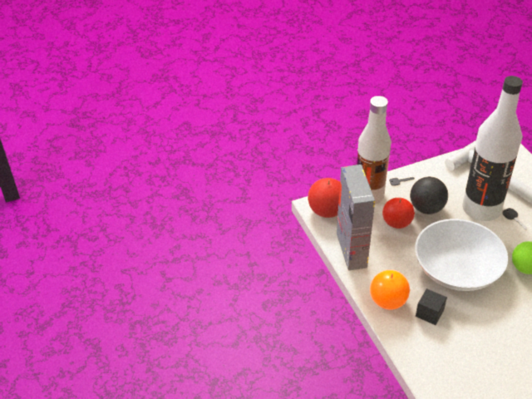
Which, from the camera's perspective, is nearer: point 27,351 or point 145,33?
point 27,351

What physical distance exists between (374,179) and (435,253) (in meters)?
0.181

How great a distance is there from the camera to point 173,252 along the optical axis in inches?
89.43

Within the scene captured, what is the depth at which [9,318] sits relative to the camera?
211.2 centimetres

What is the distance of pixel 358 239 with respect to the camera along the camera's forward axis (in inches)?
53.82

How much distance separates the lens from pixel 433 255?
4.711 ft

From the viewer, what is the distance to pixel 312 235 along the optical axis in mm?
1491

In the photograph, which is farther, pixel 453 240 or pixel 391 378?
pixel 391 378

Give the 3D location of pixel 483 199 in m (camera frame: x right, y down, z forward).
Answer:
(0.406, 0.001, 1.468)

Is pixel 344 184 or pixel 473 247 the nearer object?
pixel 344 184

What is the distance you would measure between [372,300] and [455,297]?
0.474ft

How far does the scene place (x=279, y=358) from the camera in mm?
2008

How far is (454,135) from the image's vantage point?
261.9 centimetres

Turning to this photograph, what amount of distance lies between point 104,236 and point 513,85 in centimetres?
137.8

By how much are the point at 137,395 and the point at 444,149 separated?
1278mm

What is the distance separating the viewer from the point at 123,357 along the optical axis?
6.624 feet

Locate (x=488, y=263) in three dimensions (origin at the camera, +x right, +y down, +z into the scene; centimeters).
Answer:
(40.0, 11.5, 141.5)
